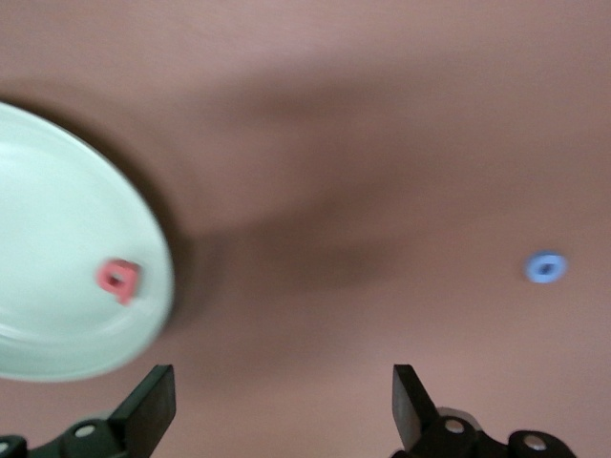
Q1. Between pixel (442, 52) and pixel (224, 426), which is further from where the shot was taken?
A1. Pixel (224, 426), I'd say.

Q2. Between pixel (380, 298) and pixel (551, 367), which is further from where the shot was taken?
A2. Pixel (551, 367), I'd say.

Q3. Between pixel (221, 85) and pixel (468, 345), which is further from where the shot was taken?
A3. Pixel (468, 345), I'd say.

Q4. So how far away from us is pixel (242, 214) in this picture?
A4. I'd say 24.7 cm.

